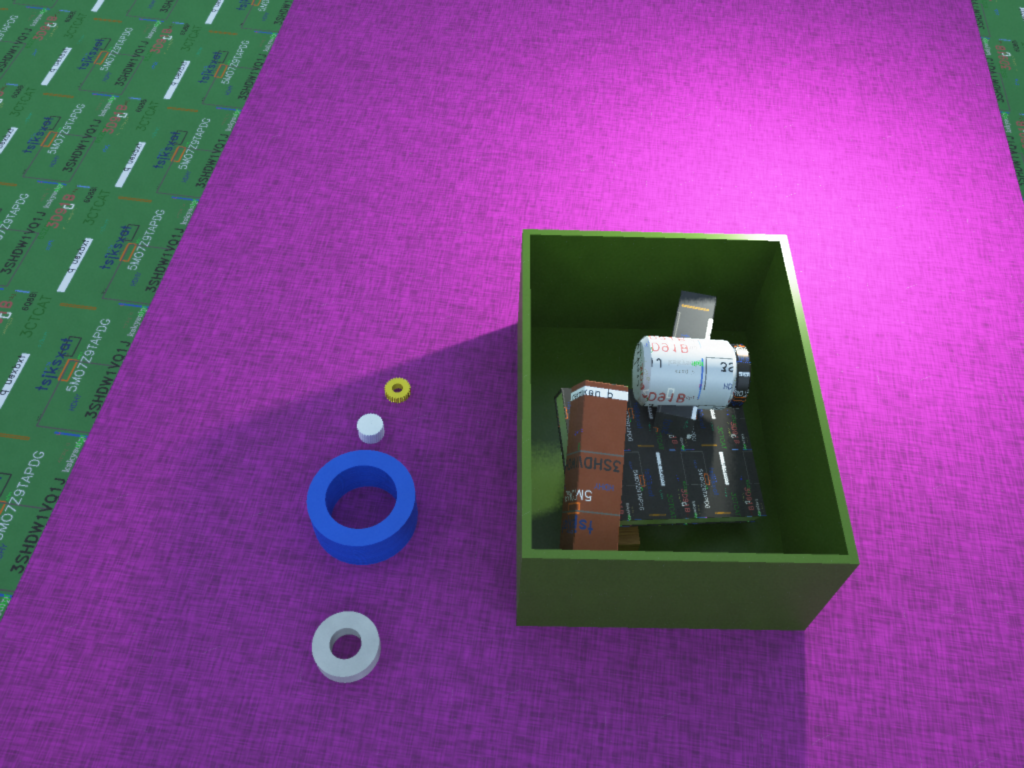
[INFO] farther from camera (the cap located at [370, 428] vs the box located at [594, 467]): cap
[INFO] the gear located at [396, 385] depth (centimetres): 110.7
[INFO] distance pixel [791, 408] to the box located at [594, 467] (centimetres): 24.9
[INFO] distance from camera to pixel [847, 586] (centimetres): 98.2
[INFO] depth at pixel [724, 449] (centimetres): 99.6
